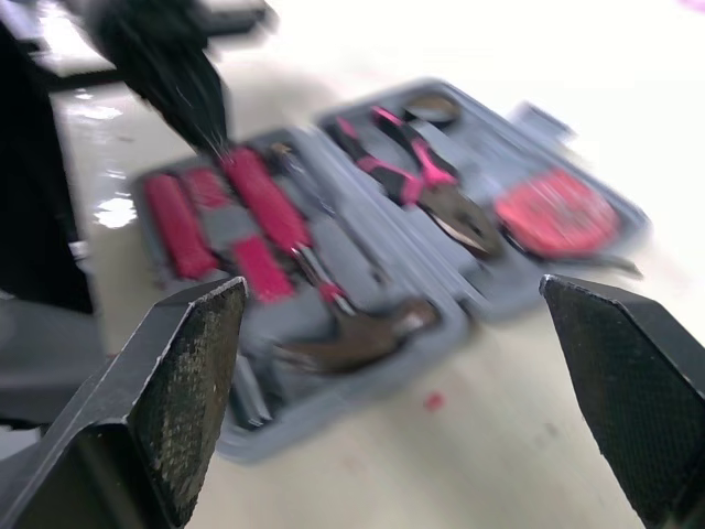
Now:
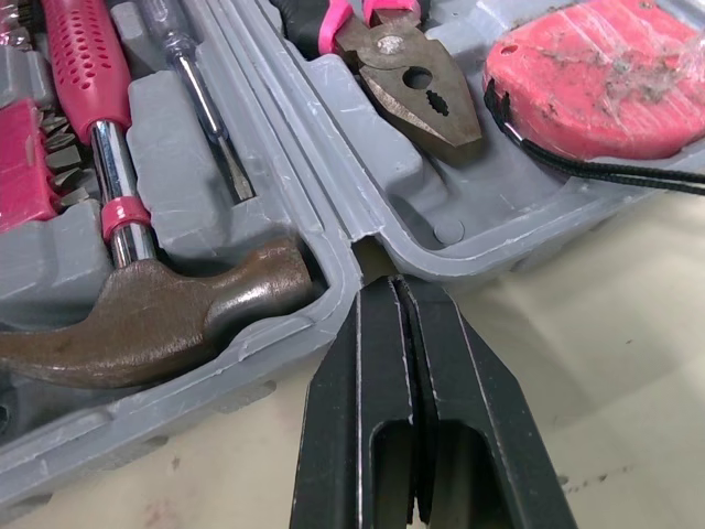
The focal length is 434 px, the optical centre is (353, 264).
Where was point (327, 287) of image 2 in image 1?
[444, 320]
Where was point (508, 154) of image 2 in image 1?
[513, 255]
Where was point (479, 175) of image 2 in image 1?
[504, 265]
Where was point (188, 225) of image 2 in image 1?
[366, 295]
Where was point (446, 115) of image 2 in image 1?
[482, 237]
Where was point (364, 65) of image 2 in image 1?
[435, 213]
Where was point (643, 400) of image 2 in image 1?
hidden
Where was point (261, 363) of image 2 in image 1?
[425, 352]
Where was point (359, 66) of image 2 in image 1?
[431, 213]
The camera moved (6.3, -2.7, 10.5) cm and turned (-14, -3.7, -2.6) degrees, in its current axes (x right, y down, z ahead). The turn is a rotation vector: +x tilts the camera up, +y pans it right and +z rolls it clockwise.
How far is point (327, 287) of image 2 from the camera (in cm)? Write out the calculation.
Same point in image 1: (444, 320)
Lens distortion: small
Corrected for the turn = (444, 320) rotated by (14, 3.7, 2.6) degrees = (473, 218)
Disparity in x = 473 − 327 = 146 px
Pixels from centre = 473 − 353 = 120 px
Depth = (focal length × move right − pixels from centre × move ahead) ÷ disparity = (434 × 6.3 − 120 × 10.5) ÷ 146 = (2734.2 − 1260) ÷ 146 = 1474.2 ÷ 146 = 10.1 cm
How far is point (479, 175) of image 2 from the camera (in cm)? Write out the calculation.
Same point in image 1: (504, 265)
Lens distortion: small
Corrected for the turn = (504, 265) rotated by (14, 3.7, 2.6) degrees = (543, 164)
Disparity in x = 543 − 479 = 64 px
Pixels from centre = 543 − 353 = 190 px
Depth = (focal length × move right − pixels from centre × move ahead) ÷ disparity = (434 × 6.3 − 190 × 10.5) ÷ 64 = (2734.2 − 1995) ÷ 64 = 739.2 ÷ 64 = 11.6 cm
